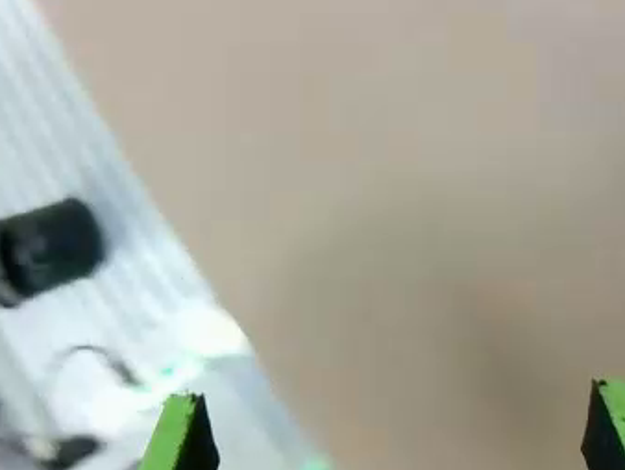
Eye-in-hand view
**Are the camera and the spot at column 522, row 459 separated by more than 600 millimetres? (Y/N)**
N

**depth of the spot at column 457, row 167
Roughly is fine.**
~310 millimetres

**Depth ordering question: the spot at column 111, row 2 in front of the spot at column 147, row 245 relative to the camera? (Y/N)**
Y

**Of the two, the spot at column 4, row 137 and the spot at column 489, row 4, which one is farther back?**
the spot at column 4, row 137

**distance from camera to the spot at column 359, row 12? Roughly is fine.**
~313 millimetres

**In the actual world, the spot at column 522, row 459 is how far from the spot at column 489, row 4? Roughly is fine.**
~229 millimetres

